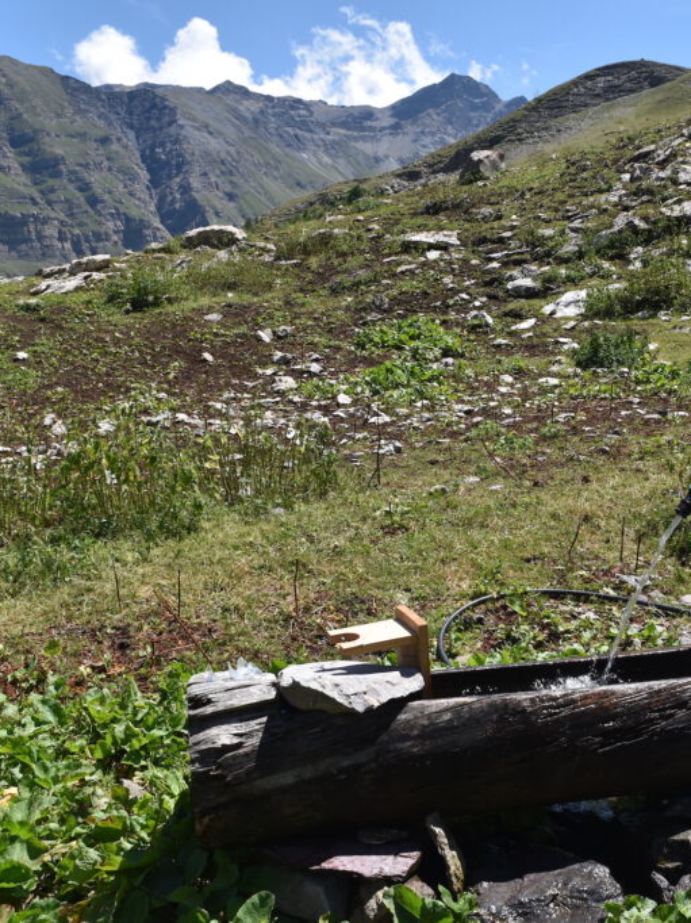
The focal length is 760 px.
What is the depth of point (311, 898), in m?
2.828
